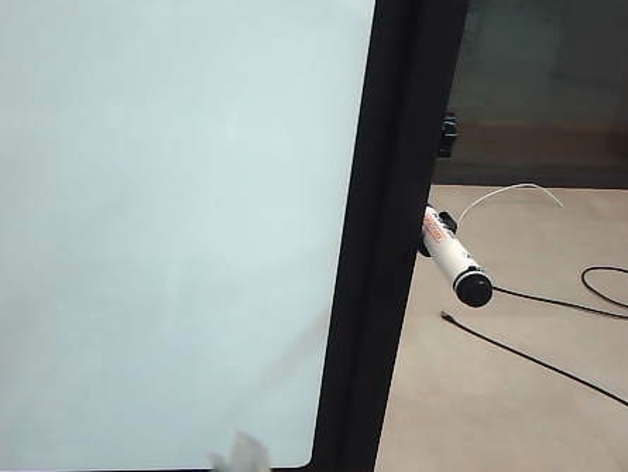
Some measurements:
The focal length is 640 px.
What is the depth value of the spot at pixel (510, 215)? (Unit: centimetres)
Roughly 258.0cm from the viewpoint.
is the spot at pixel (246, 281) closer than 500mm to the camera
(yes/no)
yes
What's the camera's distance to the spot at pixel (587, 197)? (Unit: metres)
The camera is 2.821m from the spot at pixel (587, 197).
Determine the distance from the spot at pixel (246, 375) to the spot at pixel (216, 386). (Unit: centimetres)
Somewhere around 1.8cm.
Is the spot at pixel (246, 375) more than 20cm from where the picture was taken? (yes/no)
yes
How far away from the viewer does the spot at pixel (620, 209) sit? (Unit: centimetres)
Somewhere near 273.4cm.
